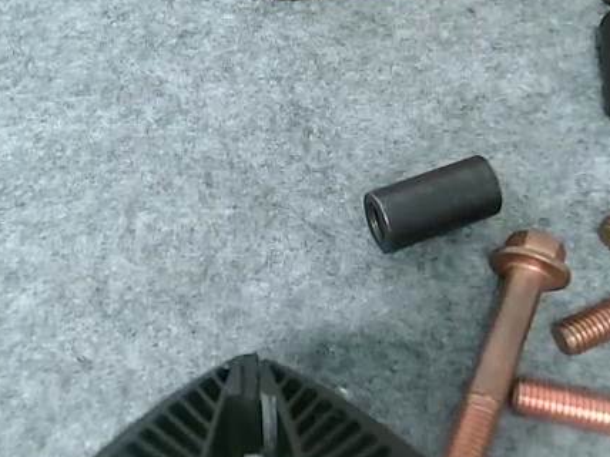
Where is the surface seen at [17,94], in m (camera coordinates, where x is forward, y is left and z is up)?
(0.217, 0.096, 0.045)

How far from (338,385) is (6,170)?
12.4 cm

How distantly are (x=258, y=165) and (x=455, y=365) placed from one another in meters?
0.083

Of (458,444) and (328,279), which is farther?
(328,279)

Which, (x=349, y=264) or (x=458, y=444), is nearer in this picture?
(x=458, y=444)

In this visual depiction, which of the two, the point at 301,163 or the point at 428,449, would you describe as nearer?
the point at 428,449

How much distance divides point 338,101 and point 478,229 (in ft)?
0.203

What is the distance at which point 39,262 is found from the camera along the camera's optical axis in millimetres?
186

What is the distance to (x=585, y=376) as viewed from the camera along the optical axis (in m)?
0.165

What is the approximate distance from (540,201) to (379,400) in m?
0.077

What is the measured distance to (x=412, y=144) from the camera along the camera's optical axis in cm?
20.1

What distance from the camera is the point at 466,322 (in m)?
0.173

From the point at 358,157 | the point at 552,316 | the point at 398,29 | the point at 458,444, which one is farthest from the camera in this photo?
the point at 398,29

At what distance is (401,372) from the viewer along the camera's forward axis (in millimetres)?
167

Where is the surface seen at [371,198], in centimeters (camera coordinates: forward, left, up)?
(17.7, -1.8, 0.8)

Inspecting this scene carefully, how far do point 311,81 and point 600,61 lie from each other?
0.307 feet

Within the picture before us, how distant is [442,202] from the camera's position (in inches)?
6.84

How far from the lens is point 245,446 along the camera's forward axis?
4.58 inches

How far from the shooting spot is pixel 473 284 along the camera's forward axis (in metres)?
0.178

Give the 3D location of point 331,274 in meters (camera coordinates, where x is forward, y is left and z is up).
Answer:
(0.181, -0.007, -0.013)

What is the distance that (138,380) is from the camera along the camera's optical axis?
0.169 m

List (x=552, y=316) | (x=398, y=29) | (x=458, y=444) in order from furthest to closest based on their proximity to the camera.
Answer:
(x=398, y=29) > (x=552, y=316) > (x=458, y=444)

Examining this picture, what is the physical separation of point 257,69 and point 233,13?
2.7cm
